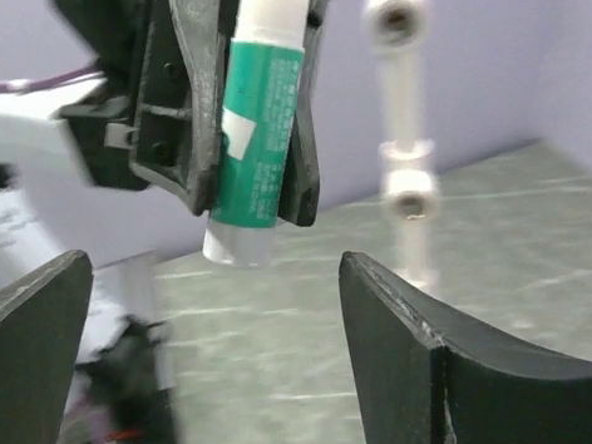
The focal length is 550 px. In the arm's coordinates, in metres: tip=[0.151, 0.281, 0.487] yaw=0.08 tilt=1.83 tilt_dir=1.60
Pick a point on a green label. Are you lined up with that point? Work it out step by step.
Green label: pixel (265, 65)
Spot straight below the gripper: (215, 263)
Error right in the image: about 0.023 m
Error up in the image: about 0.018 m
Image right, in the arm's axes = (cos(yaw), sin(yaw)) = (cos(0.08), sin(0.08)) = (0.997, 0.080)
Image up, in the arm's axes = (-sin(yaw), cos(yaw)) = (-0.080, 0.997)
Move = error right * image right + error up * image up = 0.023 * (0.997, 0.080) + 0.018 * (-0.080, 0.997) = (0.021, 0.020) m
Goal = tip + move = (0.151, 0.281) + (0.021, 0.020) = (0.172, 0.301) m
Distance to move = sqrt(0.021^2 + 0.020^2) = 0.029 m
Lined up (within 0.02 m)? 0.029 >= 0.02, so no
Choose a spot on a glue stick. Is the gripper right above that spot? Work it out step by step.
Glue stick: pixel (272, 3)
Spot straight below the gripper: (215, 263)
Error right in the image: about 0.027 m
Error up in the image: about 0.026 m
Image right, in the arm's axes = (cos(yaw), sin(yaw)) = (cos(0.08), sin(0.08)) = (0.997, 0.080)
Image up, in the arm's axes = (-sin(yaw), cos(yaw)) = (-0.080, 0.997)
Move = error right * image right + error up * image up = 0.027 * (0.997, 0.080) + 0.026 * (-0.080, 0.997) = (0.025, 0.028) m
Goal = tip + move = (0.151, 0.281) + (0.025, 0.028) = (0.176, 0.309) m
Distance to move = sqrt(0.025^2 + 0.028^2) = 0.038 m
Lined up (within 0.02 m)? 0.038 >= 0.02, so no
